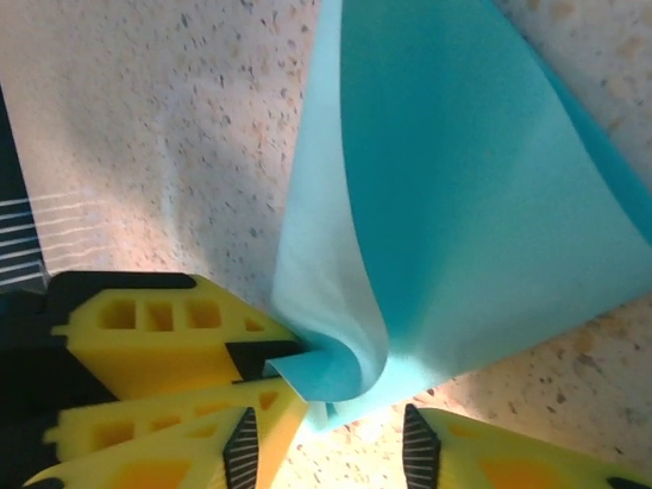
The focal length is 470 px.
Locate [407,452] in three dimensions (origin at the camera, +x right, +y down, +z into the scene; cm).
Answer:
(1.7, 4.3, 9.4)

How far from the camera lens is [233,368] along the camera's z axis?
0.136 m

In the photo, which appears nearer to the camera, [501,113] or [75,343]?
[501,113]

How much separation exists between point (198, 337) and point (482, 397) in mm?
75

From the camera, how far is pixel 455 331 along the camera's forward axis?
0.303 feet

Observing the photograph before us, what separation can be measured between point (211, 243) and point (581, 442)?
13.9 cm

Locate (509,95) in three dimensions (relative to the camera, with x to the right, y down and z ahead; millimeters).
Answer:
(29, -23, 73)

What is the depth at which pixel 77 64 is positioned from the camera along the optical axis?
0.890 ft

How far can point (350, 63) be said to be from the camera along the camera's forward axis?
9.4cm

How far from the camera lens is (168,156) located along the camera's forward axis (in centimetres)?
19.5

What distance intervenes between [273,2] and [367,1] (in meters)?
0.040

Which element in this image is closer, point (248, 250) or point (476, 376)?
point (476, 376)

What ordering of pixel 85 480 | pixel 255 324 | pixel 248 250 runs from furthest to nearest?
1. pixel 248 250
2. pixel 255 324
3. pixel 85 480

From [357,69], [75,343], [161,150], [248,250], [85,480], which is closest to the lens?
[85,480]

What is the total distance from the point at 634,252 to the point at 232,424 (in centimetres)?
6.8

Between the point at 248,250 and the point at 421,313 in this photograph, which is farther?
the point at 248,250

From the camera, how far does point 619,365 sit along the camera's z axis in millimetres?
72

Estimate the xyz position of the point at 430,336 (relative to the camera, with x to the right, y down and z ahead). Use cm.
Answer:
(2.2, 1.9, 9.7)

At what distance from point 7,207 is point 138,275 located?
619 millimetres

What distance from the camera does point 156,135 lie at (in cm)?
20.0

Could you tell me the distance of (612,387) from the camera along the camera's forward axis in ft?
0.240

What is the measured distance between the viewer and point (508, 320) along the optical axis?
0.272 ft

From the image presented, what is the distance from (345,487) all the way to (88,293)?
0.097 m
